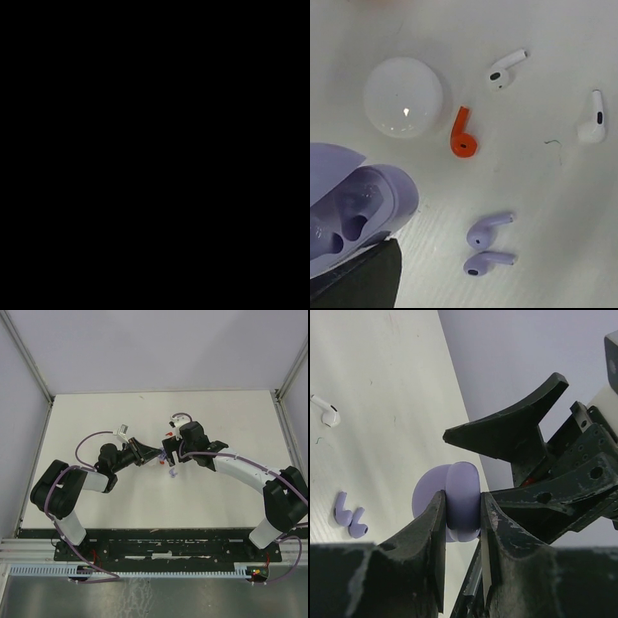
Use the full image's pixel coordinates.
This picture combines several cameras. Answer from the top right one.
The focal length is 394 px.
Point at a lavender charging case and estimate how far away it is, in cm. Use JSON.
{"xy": [344, 216], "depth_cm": 12.8}
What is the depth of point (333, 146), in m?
0.111
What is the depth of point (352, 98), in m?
0.256
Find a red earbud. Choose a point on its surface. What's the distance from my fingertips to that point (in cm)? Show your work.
Where the fingertips would meet: at (509, 247), depth ≈ 14.9 cm
Red earbud: at (460, 134), depth ≈ 24.6 cm
Ahead = object depth − fingertip depth = 24.6 − 14.9 = 9.7 cm
Right of the fingertips ≈ -3.2 cm
Down from the fingertips ≈ -5.9 cm
Distance = √(ahead² + right² + down²) = √(9.7² + (-3.2)² + (-5.9)²) = 11.8 cm
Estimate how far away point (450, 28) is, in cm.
24.8
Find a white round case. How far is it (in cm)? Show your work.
Position in the image: (403, 97)
Edges: (403, 57), (403, 138)
Size in the image = 138 − 57 = 81 px
Physical size ≈ 4.8 cm
Depth = focal length × physical size ÷ size in the image = 394 × 4.8 ÷ 81 = 23.3 cm
